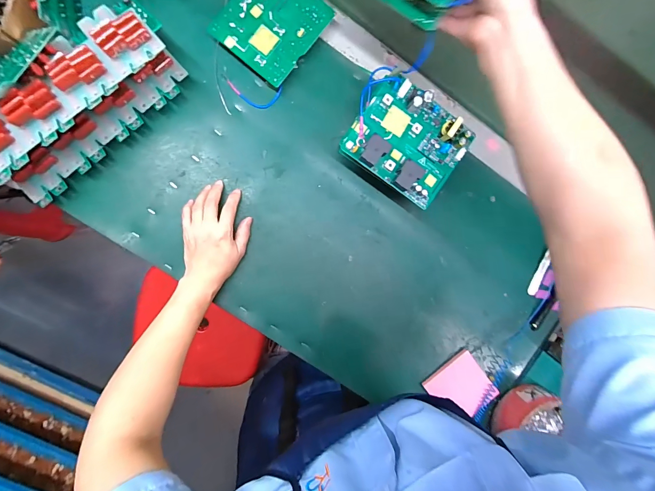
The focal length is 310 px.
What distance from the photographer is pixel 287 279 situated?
450 millimetres

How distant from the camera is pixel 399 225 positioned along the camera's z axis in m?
0.461

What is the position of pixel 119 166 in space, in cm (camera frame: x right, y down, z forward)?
(-27.5, -10.4, 41.2)

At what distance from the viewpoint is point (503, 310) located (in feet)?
1.596

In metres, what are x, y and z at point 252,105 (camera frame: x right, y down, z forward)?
(-0.105, -0.194, 0.432)

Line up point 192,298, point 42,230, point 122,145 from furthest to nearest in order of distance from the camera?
point 42,230 > point 122,145 > point 192,298

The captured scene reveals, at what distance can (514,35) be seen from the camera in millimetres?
265

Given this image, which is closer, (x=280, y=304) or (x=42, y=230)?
(x=280, y=304)

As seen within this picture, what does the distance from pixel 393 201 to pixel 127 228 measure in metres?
0.367

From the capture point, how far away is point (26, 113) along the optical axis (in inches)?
12.86

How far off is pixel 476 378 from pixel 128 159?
587mm

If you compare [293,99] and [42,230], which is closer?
[293,99]

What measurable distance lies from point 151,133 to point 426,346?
49.2 cm

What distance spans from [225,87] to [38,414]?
3.455 ft

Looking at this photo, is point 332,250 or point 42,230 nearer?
point 332,250

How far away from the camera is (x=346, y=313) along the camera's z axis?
17.96 inches

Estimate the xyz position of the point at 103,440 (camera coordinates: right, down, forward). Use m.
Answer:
(-0.194, 0.169, 0.270)

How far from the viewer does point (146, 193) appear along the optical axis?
416 millimetres

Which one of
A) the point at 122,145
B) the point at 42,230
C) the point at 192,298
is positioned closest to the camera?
the point at 192,298

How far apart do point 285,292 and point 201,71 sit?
324 mm

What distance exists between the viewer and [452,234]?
0.474 m

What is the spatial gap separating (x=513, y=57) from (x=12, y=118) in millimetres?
494

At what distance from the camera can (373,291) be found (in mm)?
462
